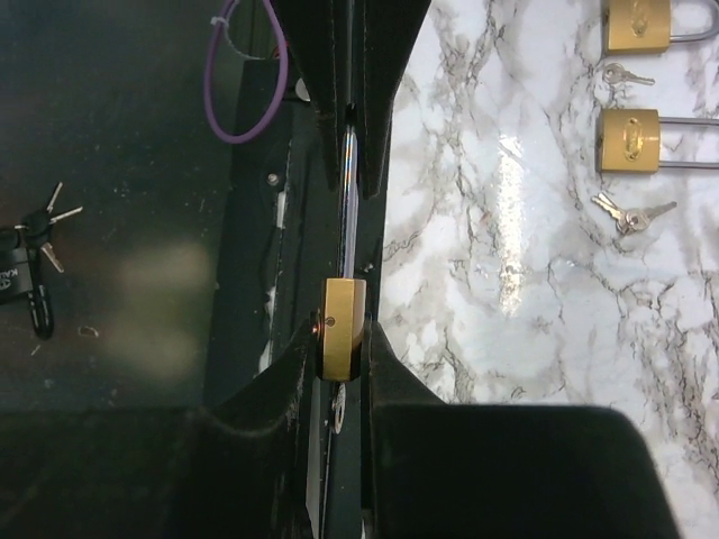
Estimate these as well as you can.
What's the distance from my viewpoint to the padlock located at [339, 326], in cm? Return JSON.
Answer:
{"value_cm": 11.2}
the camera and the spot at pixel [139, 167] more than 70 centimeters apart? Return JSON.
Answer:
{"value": false}
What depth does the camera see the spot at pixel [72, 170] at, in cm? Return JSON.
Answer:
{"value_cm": 48.4}
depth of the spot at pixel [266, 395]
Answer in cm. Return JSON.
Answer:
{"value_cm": 8.5}
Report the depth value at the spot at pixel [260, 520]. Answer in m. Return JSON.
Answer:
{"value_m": 0.061}
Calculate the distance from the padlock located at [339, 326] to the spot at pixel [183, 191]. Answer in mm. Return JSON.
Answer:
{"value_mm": 400}
